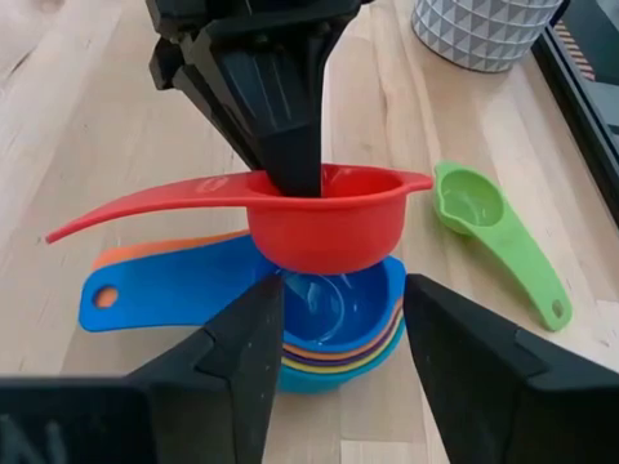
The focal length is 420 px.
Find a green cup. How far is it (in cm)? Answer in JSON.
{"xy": [490, 231], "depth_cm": 28.1}
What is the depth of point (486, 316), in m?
0.081
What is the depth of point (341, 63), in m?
0.388
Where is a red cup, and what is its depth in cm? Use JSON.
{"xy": [326, 221], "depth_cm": 12.0}
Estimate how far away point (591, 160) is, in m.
0.373
